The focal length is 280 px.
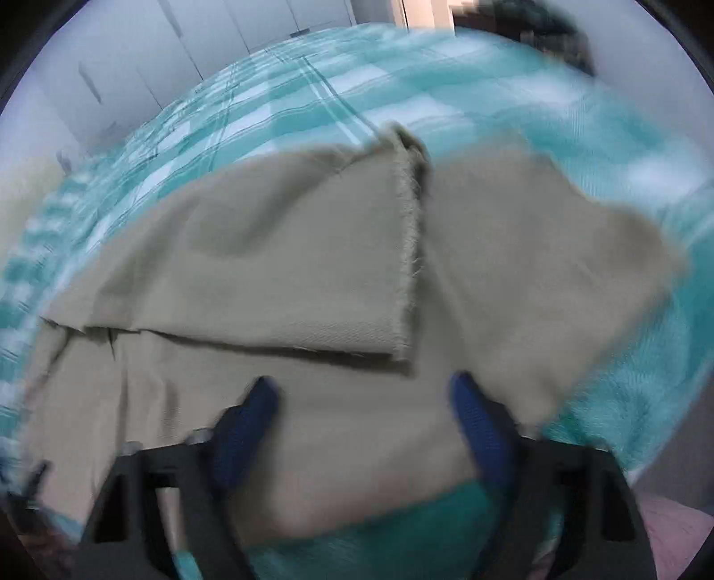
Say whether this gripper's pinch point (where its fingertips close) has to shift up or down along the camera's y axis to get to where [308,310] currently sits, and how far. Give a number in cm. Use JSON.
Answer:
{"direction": "up", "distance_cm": 3.5}

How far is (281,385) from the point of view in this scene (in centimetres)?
10.8

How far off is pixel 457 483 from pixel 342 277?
4.03 inches

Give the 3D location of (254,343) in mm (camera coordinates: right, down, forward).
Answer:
(-48, 17, 120)

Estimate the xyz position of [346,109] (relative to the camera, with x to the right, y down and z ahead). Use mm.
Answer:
(-13, -202, 230)

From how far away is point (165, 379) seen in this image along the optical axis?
0.396 ft

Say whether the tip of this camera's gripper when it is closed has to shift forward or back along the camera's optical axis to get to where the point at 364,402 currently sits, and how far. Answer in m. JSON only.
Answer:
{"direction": "back", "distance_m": 0.032}

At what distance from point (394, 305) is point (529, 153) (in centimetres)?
15.4

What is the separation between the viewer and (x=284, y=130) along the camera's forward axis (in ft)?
0.79

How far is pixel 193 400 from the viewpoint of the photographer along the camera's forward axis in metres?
0.11

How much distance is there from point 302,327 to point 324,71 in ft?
1.43

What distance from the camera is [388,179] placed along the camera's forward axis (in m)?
0.15

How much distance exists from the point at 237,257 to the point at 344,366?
100 mm

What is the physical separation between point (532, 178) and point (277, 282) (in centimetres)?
15.6

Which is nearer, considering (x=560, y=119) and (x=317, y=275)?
(x=317, y=275)

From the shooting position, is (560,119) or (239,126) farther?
(239,126)

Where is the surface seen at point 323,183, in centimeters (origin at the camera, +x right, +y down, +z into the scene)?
(-2.3, -8.0, 16.5)

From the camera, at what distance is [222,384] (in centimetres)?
11.3

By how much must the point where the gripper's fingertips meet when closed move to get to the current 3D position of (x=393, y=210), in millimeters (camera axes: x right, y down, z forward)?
(17, -86, 8)

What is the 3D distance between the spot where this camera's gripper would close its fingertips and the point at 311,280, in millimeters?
54

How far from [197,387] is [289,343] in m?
0.05

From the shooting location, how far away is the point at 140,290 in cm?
17.0

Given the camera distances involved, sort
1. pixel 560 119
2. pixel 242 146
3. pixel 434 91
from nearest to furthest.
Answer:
pixel 560 119 < pixel 434 91 < pixel 242 146

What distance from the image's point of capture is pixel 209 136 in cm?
30.9

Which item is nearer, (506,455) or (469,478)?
(506,455)

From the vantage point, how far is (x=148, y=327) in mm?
145

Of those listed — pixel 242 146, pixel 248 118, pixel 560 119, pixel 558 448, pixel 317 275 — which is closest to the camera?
pixel 558 448
